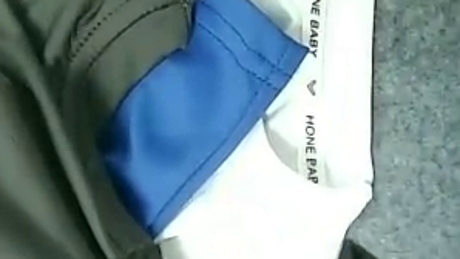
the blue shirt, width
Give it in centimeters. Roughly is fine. 4cm
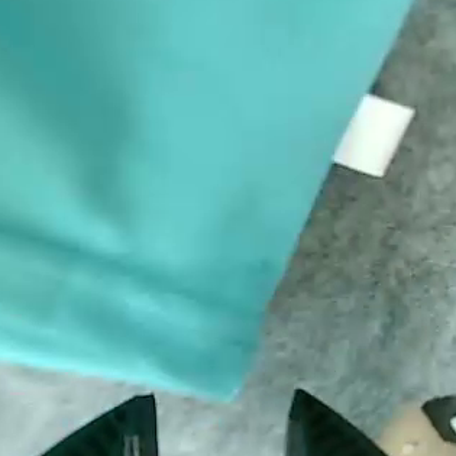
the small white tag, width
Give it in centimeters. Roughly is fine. 1cm
